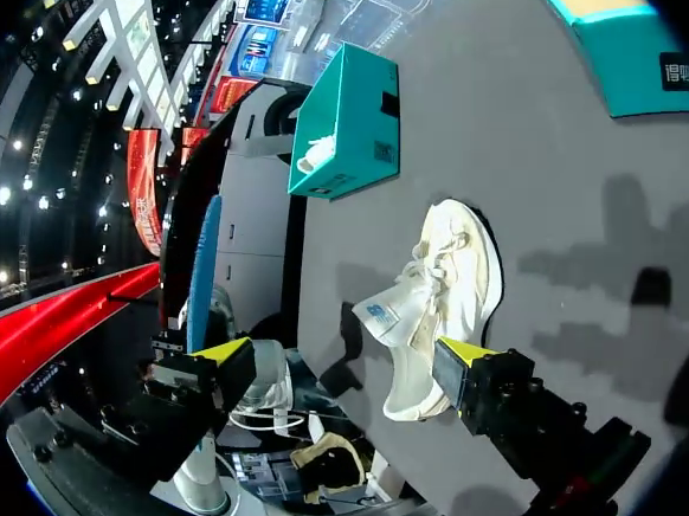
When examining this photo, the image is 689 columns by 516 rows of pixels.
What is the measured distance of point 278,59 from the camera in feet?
16.88

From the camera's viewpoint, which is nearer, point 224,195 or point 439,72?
point 439,72

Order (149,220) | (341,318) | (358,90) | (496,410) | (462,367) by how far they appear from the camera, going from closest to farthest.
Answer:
(496,410), (462,367), (358,90), (341,318), (149,220)

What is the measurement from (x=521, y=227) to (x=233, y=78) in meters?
7.83

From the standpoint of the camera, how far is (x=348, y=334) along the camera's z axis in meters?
0.63

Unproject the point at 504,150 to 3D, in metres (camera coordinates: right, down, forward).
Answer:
(0.207, -0.136, 0.253)

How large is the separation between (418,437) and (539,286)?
1.090ft

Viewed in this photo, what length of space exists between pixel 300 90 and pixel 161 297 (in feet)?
9.71

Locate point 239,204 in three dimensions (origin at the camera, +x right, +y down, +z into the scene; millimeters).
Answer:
(-1106, -565, 2449)

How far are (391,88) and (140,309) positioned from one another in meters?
6.56

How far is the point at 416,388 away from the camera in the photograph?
26.7 centimetres

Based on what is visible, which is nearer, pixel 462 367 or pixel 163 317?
pixel 462 367

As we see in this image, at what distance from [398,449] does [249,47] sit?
29.129ft

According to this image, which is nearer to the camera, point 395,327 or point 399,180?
point 395,327

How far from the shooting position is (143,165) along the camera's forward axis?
4258 mm

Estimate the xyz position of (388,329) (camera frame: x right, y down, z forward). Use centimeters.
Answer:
(4.4, 7.2, 24.2)

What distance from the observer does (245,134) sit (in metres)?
2.41

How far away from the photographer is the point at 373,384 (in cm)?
50.4

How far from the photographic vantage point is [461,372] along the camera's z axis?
0.08 meters

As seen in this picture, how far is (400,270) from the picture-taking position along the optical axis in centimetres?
45.6

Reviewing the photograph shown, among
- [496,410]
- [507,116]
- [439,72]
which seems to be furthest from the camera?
[439,72]

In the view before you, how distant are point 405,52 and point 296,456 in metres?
2.42

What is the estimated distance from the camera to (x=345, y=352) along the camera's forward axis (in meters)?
0.64
